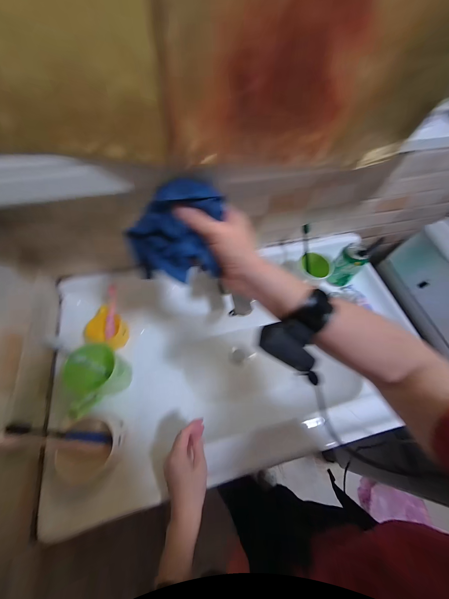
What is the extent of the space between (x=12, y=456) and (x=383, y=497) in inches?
55.43

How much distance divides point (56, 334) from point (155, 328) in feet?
0.65

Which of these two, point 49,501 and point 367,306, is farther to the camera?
point 367,306

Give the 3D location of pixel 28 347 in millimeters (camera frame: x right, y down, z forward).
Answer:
(-344, 85, 380)

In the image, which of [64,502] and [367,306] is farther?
[367,306]

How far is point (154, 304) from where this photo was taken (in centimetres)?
54.1

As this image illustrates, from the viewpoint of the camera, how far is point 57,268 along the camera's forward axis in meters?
0.49

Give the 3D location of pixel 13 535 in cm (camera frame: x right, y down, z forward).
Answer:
(-28.4, 31.7, 29.2)

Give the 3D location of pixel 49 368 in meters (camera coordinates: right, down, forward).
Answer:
(-0.338, 0.133, 0.419)

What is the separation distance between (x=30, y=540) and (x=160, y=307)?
419 millimetres

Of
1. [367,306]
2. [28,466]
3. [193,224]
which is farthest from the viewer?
[367,306]

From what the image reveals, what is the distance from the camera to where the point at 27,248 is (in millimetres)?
414

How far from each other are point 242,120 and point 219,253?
0.855 ft

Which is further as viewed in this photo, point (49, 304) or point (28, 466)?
point (49, 304)

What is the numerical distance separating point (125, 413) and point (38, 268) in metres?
0.35

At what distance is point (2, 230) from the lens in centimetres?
36.1

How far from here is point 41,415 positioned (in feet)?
1.25

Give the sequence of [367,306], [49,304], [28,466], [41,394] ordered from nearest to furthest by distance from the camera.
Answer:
1. [28,466]
2. [41,394]
3. [49,304]
4. [367,306]

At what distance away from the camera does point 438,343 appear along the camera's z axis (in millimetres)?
485

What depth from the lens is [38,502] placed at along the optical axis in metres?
0.34

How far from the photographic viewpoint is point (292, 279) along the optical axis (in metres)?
0.24

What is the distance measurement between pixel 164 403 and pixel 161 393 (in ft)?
0.08

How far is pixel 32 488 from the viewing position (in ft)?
1.09
